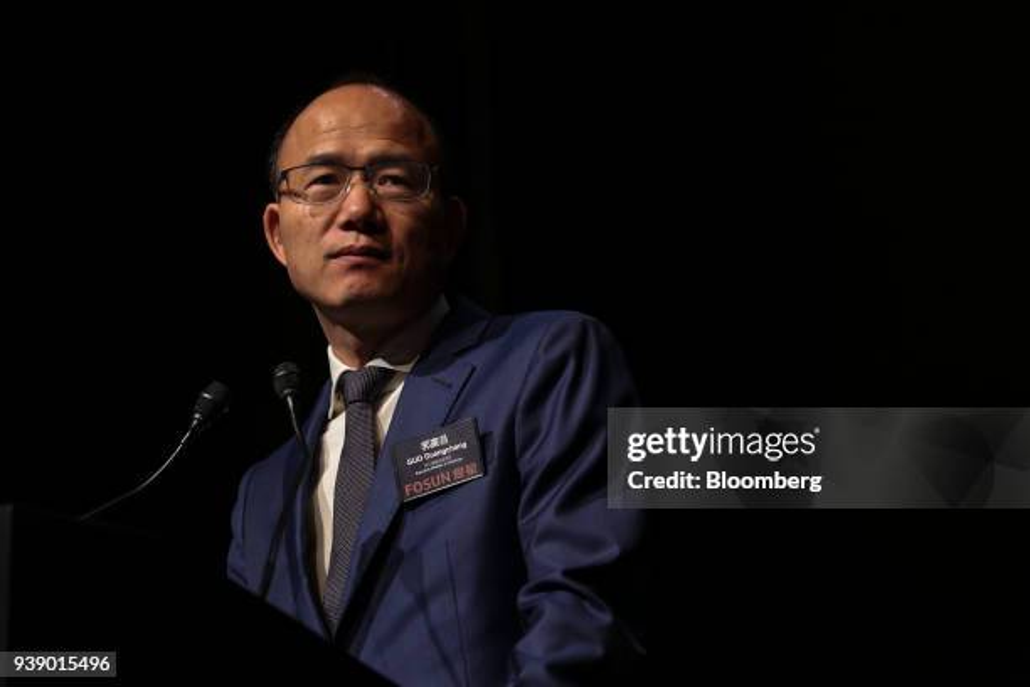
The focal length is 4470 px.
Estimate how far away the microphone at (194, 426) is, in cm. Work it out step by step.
Edge pixels: (225, 384), (90, 520)
Physical size across the line of sight ≈ 13.4 cm
Apparent size = √((225 − 90)² + (520 − 384)²) = 192 px
Distance from the camera = focal length × physical size ÷ apparent size = 4470 × 13.4 ÷ 192 = 312.0 cm
